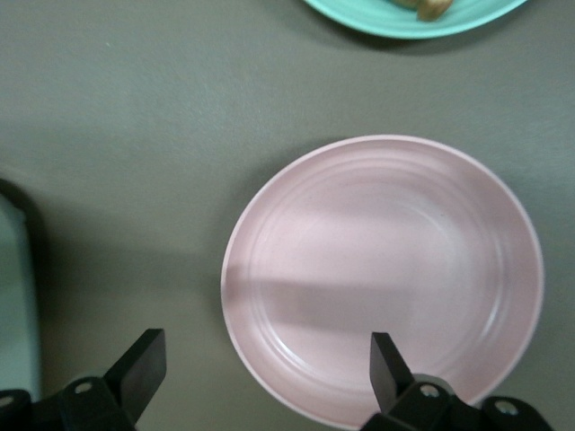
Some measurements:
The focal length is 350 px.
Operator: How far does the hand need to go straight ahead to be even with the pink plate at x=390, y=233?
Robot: Around 7.6 cm to go.
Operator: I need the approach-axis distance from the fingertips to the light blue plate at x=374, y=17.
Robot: 5.0 cm more.
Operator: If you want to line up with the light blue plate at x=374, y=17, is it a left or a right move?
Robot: That's right.
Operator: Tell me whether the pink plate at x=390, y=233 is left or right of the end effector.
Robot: Easy: right.
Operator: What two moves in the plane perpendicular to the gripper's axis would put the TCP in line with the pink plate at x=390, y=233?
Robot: You'd move 7.8 cm to the right and 4.6 cm up.
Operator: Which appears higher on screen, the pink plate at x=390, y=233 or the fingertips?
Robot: In the camera image, the pink plate at x=390, y=233 appears higher than the fingertips.
